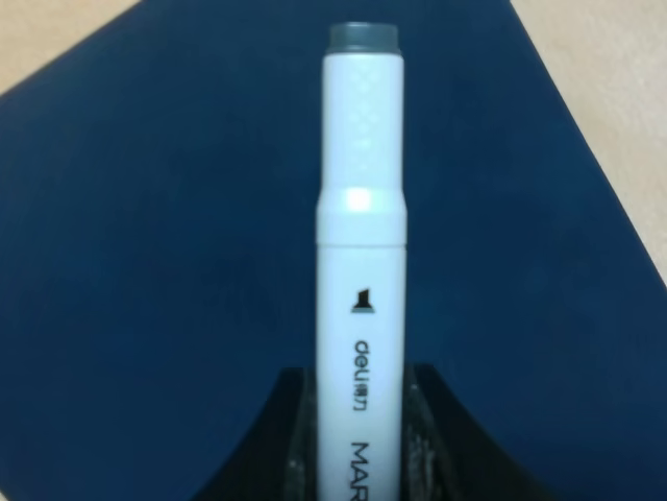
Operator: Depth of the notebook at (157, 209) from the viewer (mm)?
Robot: around 138 mm
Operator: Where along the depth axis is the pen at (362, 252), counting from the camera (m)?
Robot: around 0.100 m
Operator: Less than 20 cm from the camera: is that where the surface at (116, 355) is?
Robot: yes
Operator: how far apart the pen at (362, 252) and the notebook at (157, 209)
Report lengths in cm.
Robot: around 5.8 cm
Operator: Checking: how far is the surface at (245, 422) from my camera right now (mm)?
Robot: around 145 mm
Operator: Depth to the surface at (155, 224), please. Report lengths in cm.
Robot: around 13.8 cm
